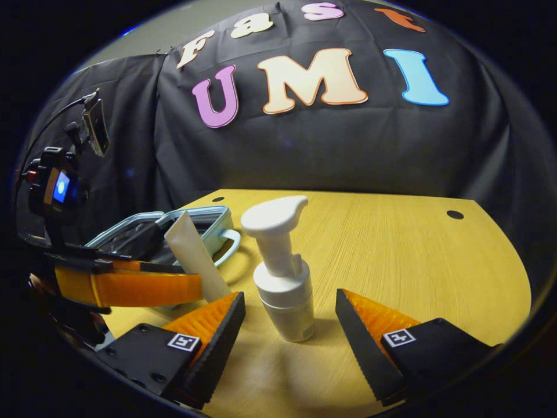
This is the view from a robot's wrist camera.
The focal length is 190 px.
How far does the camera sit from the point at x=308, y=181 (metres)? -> around 0.712 m
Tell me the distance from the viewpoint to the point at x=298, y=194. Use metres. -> around 0.690 m
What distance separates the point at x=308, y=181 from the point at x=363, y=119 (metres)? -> around 0.342 m
